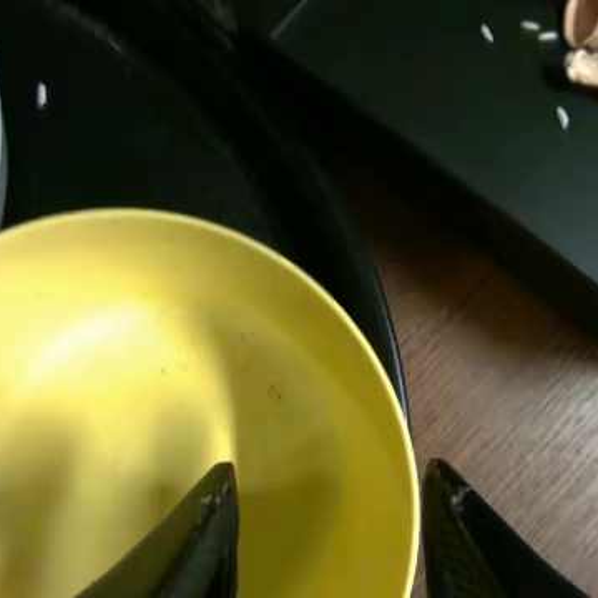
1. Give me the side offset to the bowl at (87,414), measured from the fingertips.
6.4 centimeters to the left
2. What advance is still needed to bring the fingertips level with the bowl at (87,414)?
4.1 centimeters
